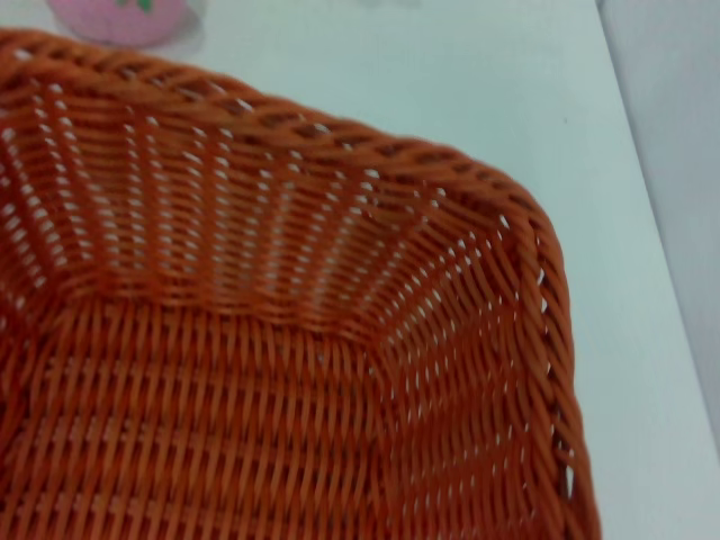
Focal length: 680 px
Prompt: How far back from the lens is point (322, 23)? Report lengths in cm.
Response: Its depth is about 41.0 cm.

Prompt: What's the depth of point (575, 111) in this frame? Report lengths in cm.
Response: 42.9 cm, roughly.

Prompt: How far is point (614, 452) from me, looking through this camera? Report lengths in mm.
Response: The camera is 311 mm from point (614, 452).

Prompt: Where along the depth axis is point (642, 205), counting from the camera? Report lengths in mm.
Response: Looks like 396 mm.

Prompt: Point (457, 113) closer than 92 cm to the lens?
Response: Yes.

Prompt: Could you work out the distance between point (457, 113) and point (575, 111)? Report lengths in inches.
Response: Somewhere around 3.3 in.

